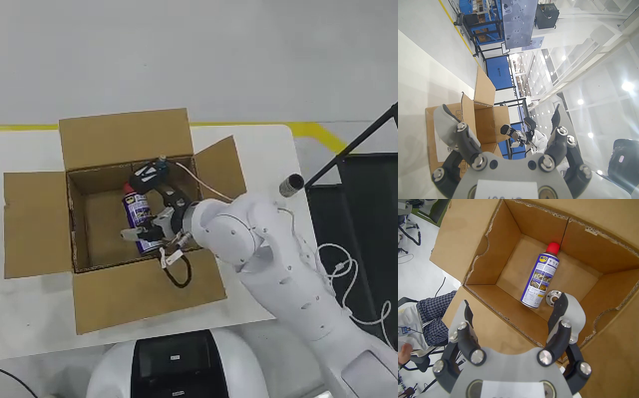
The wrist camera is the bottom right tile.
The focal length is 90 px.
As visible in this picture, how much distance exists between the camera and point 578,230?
6.00 inches

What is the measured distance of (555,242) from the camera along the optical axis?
247 mm

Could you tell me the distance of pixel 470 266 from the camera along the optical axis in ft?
0.746

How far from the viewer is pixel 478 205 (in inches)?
7.33

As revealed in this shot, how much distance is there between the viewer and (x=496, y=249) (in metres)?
0.259

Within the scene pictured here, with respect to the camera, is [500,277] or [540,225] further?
[500,277]

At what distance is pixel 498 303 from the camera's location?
24.7cm

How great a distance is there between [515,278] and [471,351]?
30.4 cm

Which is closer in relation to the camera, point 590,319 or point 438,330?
point 590,319

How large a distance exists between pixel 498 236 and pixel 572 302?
246mm

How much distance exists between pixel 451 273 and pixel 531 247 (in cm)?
26.2

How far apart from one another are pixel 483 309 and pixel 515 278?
181 mm

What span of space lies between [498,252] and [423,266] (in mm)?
2012

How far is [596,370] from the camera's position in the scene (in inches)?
4.96

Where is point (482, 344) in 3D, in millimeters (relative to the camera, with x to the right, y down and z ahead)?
(-77, 115, 212)

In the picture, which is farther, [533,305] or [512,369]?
[533,305]

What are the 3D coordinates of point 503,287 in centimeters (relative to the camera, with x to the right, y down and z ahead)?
(-5.0, -3.3, 37.1)

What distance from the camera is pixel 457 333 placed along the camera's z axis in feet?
0.264

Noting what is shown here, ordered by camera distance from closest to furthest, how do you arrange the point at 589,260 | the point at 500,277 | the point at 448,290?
the point at 589,260 < the point at 500,277 < the point at 448,290

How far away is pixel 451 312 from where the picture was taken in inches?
9.47

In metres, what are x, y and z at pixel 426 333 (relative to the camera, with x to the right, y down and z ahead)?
(-0.690, 0.289, 0.667)

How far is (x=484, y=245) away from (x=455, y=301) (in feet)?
0.536

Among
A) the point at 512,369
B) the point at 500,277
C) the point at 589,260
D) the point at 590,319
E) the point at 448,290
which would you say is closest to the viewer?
the point at 512,369
